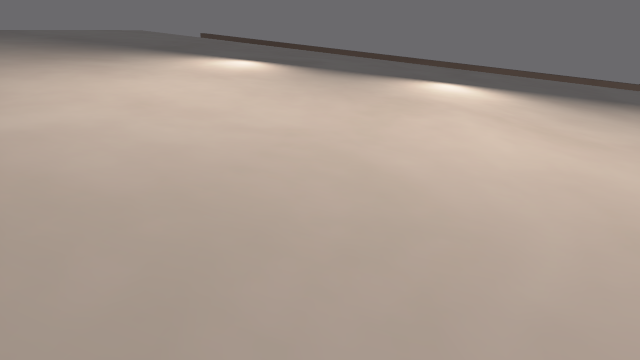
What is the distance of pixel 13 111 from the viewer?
472 millimetres

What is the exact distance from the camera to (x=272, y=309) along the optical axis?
7.66 inches

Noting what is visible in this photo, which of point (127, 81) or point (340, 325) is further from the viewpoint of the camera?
point (127, 81)

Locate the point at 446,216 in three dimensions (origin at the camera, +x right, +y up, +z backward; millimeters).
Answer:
(116, -33, -309)

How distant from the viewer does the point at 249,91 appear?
72.1 centimetres

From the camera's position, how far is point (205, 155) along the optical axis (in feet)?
1.276

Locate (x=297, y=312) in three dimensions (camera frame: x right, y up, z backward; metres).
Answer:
(-0.013, -0.076, -0.194)

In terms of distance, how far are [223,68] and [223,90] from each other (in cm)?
30.4

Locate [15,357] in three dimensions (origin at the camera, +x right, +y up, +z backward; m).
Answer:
(-0.141, -0.082, -0.156)

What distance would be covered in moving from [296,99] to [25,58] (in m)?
0.726

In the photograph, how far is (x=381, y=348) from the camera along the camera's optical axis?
0.177 meters

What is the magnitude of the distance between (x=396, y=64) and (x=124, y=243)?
56.32 inches

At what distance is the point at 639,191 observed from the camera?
0.401 meters

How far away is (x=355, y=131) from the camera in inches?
20.60

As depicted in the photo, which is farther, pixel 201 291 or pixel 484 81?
pixel 484 81

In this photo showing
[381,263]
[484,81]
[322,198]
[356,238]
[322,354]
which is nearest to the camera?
[322,354]

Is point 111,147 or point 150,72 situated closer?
point 111,147

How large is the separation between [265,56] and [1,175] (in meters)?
1.131

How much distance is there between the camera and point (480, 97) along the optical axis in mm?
895

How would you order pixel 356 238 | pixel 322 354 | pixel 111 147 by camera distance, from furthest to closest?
1. pixel 111 147
2. pixel 356 238
3. pixel 322 354

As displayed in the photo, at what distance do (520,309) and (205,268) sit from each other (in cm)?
20.2

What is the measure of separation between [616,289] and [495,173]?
19.7 cm

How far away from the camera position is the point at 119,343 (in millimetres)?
167
